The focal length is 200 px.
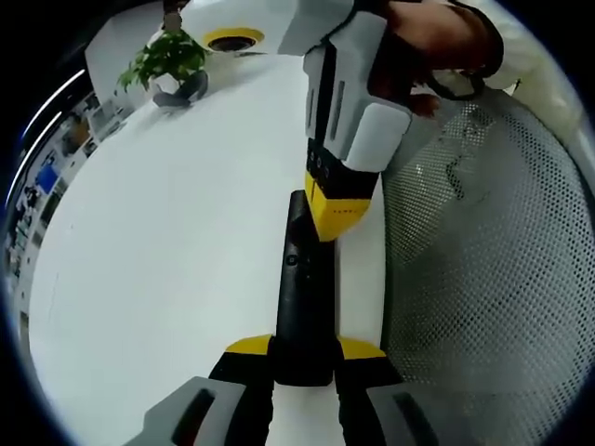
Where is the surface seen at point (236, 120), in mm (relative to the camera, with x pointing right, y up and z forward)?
(-120, 198, 275)

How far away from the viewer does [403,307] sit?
0.443 feet

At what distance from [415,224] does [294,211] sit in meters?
0.107

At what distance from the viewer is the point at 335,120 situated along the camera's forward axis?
70mm

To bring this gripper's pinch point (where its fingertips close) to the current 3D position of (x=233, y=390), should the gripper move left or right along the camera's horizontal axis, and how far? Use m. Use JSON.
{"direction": "left", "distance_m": 0.025}

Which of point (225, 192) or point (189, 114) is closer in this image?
point (225, 192)

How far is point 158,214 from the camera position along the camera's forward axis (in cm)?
18.2

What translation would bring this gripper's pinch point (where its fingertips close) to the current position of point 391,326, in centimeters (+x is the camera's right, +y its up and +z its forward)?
(6.8, -1.9, 0.7)

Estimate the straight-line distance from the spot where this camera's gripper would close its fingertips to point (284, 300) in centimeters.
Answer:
1.5

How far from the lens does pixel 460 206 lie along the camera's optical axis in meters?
0.120

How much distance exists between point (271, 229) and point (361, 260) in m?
0.080

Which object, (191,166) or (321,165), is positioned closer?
(321,165)

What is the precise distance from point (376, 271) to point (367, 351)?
0.073m

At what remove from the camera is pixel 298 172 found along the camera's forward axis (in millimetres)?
200

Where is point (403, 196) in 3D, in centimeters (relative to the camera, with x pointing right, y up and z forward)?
(9.5, 4.0, 17.5)

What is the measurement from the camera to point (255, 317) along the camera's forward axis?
5.14 inches

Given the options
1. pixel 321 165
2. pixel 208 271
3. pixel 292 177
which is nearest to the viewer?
pixel 321 165

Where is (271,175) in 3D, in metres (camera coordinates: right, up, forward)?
(-0.038, 0.066, 0.200)

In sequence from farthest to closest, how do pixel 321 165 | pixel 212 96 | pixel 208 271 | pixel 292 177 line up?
pixel 212 96 → pixel 292 177 → pixel 208 271 → pixel 321 165

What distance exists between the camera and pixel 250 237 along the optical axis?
16.4 centimetres

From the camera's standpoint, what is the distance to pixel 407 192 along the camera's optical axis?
0.172 m

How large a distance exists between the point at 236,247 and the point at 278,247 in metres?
0.036

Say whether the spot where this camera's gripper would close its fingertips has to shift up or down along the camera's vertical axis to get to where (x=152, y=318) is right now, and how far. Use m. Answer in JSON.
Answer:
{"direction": "down", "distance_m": 0.023}

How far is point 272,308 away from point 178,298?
85mm

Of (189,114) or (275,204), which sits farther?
(189,114)

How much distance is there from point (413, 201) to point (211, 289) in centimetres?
19.4

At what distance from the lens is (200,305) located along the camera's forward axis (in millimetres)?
135
